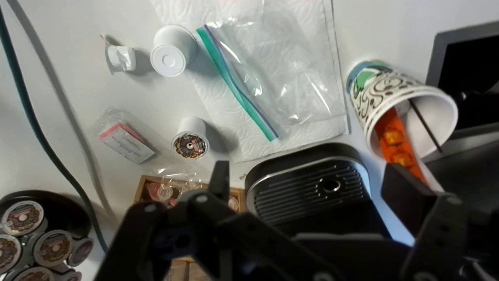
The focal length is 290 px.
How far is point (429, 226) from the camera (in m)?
0.092
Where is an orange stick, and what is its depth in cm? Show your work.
Location: (399, 154)
Edge pixels: (384, 156), (410, 146)
Apparent span = √((410 - 384)² + (156 - 146)²) = 28 px
True span ≈ 2.8 cm
Depth = focal length × true span / apparent span = 290 × 2.8 / 28 = 29.0 cm
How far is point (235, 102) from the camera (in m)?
0.390
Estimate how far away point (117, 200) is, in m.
0.501
